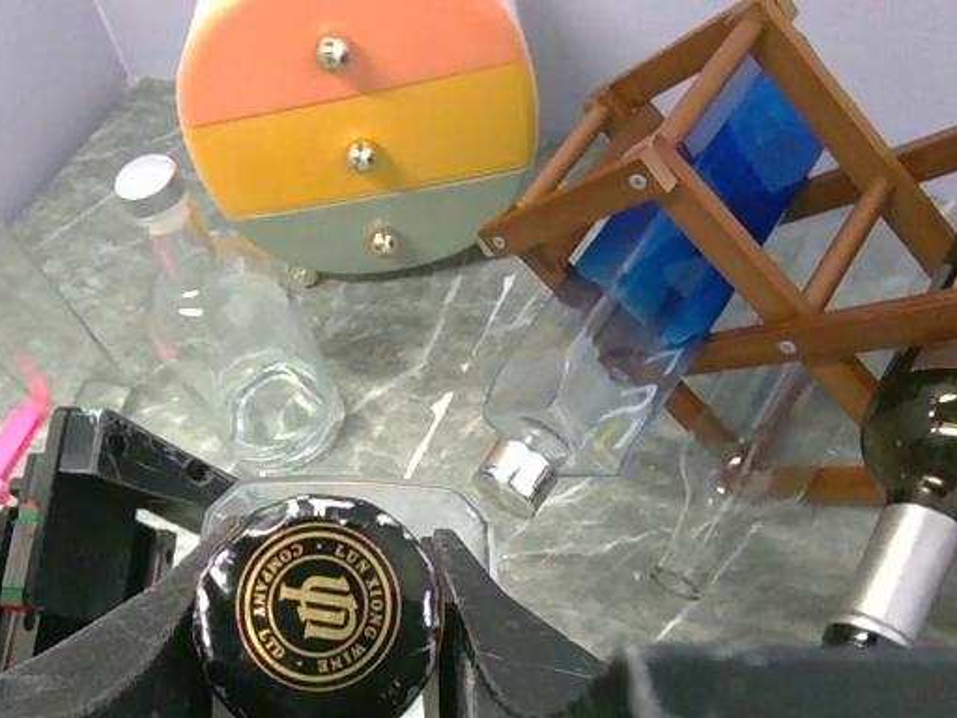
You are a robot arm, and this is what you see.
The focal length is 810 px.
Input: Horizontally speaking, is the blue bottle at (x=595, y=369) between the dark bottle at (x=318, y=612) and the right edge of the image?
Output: yes
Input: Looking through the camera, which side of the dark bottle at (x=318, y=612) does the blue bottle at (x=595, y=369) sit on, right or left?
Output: right
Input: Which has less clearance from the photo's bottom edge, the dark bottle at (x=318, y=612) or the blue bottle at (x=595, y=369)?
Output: the dark bottle
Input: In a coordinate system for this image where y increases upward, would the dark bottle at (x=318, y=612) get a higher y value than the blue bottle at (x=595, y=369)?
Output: no
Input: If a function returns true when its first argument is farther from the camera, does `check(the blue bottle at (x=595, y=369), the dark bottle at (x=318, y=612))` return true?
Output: yes
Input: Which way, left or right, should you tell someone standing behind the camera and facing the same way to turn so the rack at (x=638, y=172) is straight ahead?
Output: right
